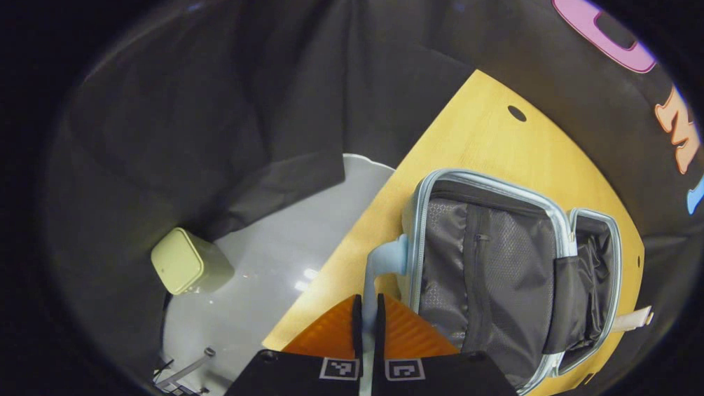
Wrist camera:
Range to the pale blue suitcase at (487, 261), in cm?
About 19.7 cm from the camera.

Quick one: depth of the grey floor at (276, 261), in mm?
Looks like 820 mm.

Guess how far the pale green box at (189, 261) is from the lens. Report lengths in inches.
Around 20.0 in.

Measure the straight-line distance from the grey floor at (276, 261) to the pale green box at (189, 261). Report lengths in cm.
That's roughly 36.9 cm.

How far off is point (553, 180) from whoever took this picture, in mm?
315 mm, roughly.

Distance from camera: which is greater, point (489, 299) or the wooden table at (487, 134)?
The wooden table at (487, 134) lies farther out.

